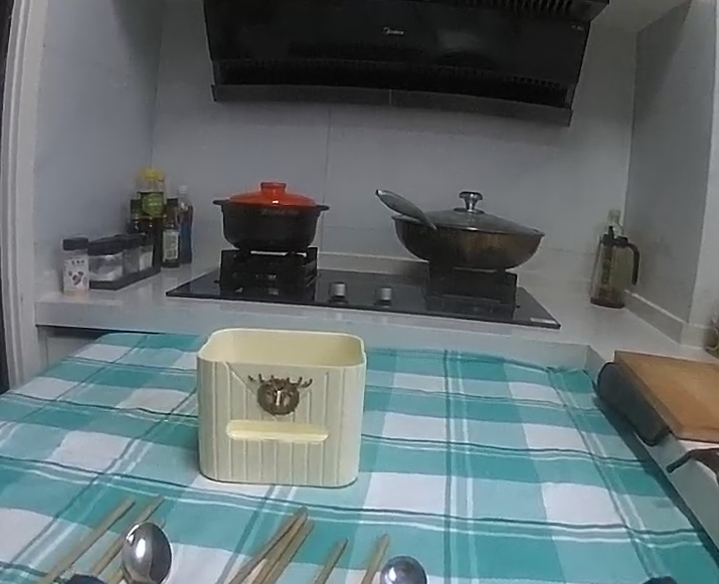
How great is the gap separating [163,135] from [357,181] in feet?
1.775

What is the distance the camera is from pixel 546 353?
1.012 metres

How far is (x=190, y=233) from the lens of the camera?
1572 millimetres

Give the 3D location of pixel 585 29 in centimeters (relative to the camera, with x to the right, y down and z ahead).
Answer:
(49.8, -61.1, 124.8)

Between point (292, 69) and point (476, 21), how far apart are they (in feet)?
1.445

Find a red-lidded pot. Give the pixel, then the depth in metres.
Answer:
[272, 214], 1.256 metres

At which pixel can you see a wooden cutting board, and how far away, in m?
(714, 400), 0.669 m

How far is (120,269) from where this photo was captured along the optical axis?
48.46 inches

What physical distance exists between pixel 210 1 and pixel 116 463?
1116 mm

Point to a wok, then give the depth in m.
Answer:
[468,239], 1.170 m

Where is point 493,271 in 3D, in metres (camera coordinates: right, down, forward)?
(0.270, -0.044, 1.238)

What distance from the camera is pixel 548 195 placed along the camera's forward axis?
152.4cm

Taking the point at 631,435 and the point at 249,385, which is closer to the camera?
the point at 249,385

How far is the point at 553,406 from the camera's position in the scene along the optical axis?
0.844 m

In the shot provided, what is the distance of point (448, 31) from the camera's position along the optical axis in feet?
4.303

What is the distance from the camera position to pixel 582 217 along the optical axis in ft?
4.995

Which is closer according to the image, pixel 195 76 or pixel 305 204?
pixel 305 204

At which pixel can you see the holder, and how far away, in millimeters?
[282, 420], 563 millimeters

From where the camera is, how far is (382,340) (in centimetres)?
103.8

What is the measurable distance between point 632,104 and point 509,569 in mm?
1373
